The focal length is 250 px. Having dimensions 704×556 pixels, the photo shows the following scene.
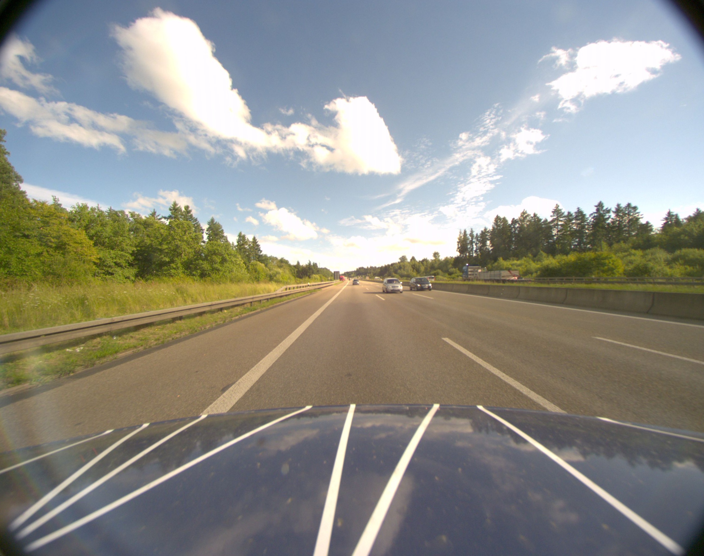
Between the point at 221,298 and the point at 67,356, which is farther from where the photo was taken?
the point at 221,298

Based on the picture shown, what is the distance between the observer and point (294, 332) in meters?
7.90

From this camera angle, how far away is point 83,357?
5.21 m

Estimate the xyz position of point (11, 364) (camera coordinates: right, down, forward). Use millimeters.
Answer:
(-6391, 1555, 4613)

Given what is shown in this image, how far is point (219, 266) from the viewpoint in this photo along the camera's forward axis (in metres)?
58.5

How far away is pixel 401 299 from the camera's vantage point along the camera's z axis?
739 inches

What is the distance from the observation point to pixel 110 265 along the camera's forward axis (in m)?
46.1

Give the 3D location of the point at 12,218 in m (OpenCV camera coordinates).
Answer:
(-36.03, -6.57, 26.10)

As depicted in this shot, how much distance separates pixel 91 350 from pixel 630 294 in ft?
55.9

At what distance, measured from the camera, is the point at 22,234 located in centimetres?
2885

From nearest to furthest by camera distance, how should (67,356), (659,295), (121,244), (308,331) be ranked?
1. (67,356)
2. (308,331)
3. (659,295)
4. (121,244)

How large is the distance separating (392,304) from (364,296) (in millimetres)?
7343

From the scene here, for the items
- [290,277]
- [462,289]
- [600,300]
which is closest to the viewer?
[600,300]

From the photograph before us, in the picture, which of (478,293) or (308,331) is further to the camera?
(478,293)

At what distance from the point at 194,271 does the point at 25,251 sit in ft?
102

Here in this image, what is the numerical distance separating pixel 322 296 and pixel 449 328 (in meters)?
17.0

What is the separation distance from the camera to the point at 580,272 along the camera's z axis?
3590 cm

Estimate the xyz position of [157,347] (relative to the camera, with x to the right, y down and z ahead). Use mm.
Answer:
(-5095, 1737, 6431)

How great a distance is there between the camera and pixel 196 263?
59.8 metres

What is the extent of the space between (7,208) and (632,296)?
164 feet

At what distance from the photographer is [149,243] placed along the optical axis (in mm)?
58051

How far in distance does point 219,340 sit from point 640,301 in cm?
1475

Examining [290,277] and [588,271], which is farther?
[290,277]
